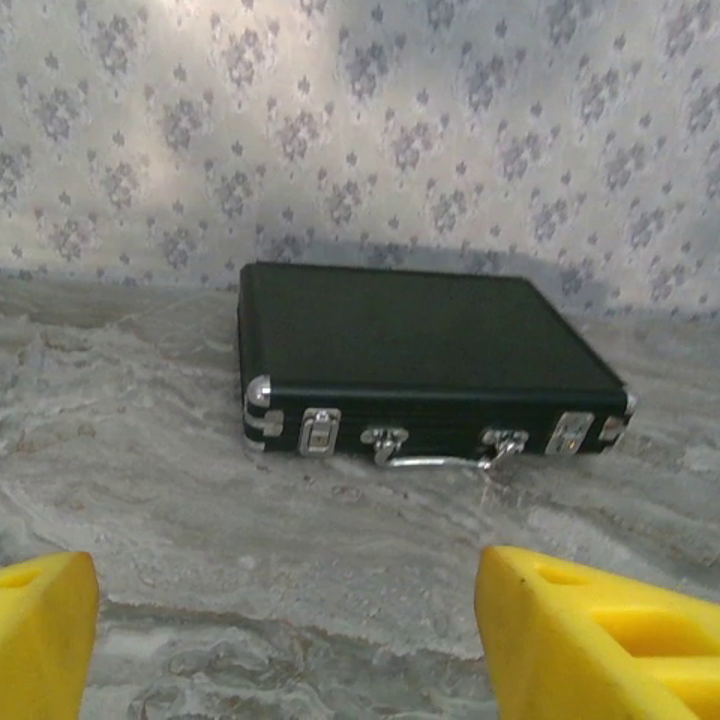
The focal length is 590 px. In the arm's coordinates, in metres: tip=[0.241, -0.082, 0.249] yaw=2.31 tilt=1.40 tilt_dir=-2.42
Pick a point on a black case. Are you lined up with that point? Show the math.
Black case: at (419, 353)
Where the gripper would land if lowered vertically: below the picture
Gap right in the picture ≈ 0.126 m
Gap up in the picture ≈ 0.325 m
Picture right, in the arm's axes = (cos(yaw), sin(yaw)) = (cos(2.31), sin(2.31)) = (-0.674, 0.739)
Picture up, in the arm's axes = (-sin(yaw), cos(yaw)) = (-0.739, -0.674)
Move = gap right * picture right + gap up * picture up = 0.126 * (-0.674, 0.739) + 0.325 * (-0.739, -0.674) = (-0.325, -0.126) m
Goal = tip + move = (0.241, -0.082) + (-0.325, -0.126) = (-0.084, -0.208) m
Length of the move = sqrt((-0.325)^2 + (-0.126)^2) = 0.349 m
Lined up (within 0.02 m)? 0.349 >= 0.02, so no
